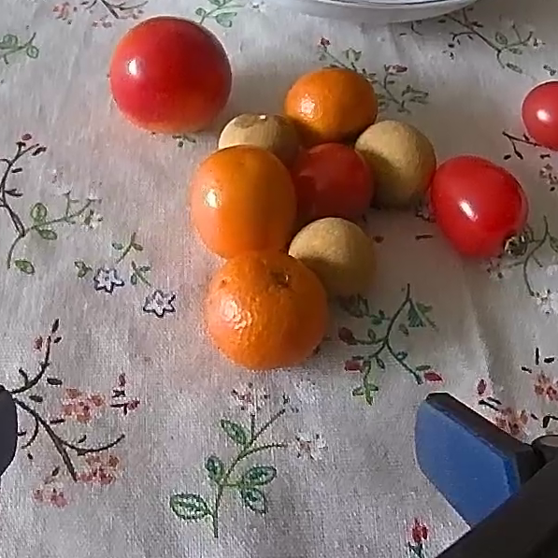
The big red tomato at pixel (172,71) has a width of four centimetres.
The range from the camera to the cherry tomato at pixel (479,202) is twenty-one centimetres.
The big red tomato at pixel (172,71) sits twenty-three centimetres from the camera.
